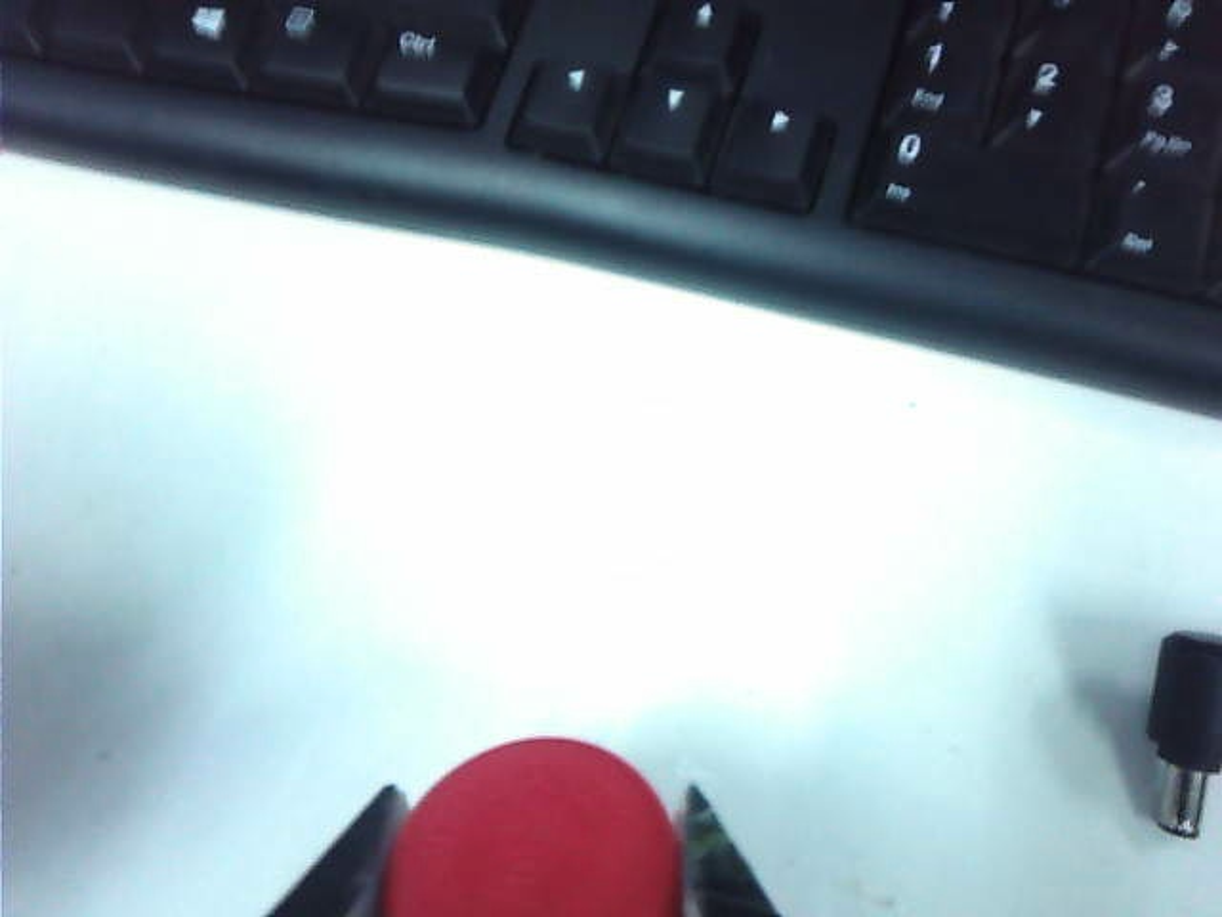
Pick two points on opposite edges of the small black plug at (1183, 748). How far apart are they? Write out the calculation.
Real size ≈ 2.9 cm
Edges: (1183, 633), (1183, 837)
Size in the image = 837 - 633 = 204 px
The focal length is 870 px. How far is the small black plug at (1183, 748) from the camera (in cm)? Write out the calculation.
Depth = focal length * real size / size in the image = 870 * 2.9 / 204 = 12.4 cm
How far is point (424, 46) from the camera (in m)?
0.17
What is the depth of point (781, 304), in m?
0.16
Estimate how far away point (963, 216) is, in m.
0.15
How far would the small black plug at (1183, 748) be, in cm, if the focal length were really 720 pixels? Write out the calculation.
Depth = focal length * real size / size in the image = 720 * 2.9 / 204 = 10.2 cm
